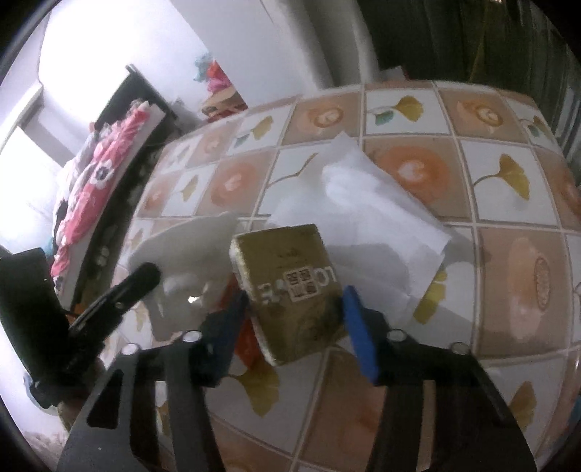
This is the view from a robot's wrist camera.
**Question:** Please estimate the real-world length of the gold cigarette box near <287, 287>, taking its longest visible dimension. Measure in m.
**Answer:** Taking its longest dimension, the gold cigarette box near <287, 287> measures about 0.068 m.

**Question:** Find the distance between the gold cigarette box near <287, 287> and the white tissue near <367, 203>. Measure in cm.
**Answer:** The vector from the gold cigarette box near <287, 287> to the white tissue near <367, 203> has a length of 8.3 cm.

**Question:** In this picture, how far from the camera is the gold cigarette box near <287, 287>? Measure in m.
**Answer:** The gold cigarette box near <287, 287> appears at a camera distance of 0.106 m.

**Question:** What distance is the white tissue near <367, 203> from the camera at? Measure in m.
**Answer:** In camera coordinates, the white tissue near <367, 203> has a depth of 0.148 m.

